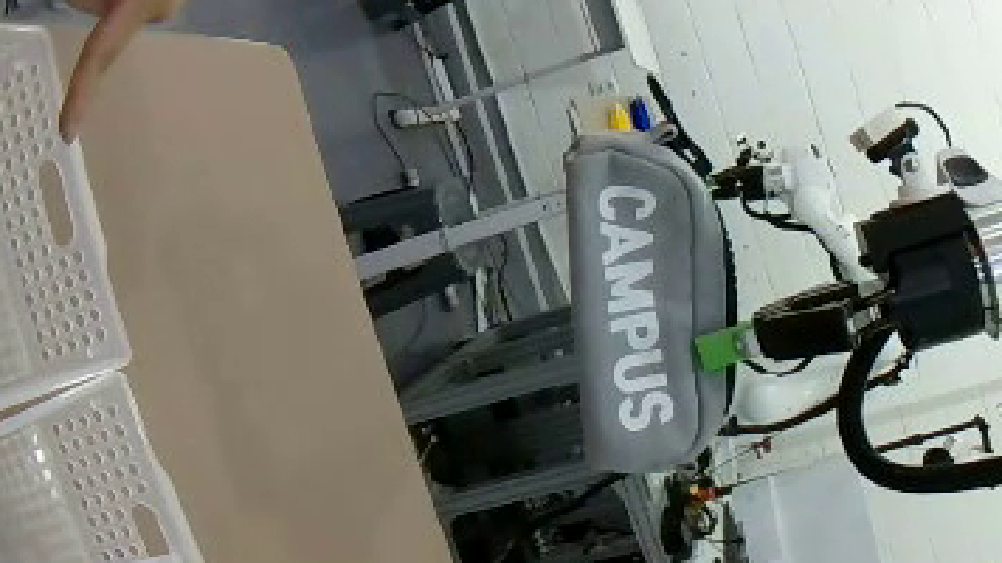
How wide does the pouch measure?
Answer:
9.6 centimeters
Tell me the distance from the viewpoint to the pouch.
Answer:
60.7 centimeters
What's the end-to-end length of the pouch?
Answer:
20.4 centimeters
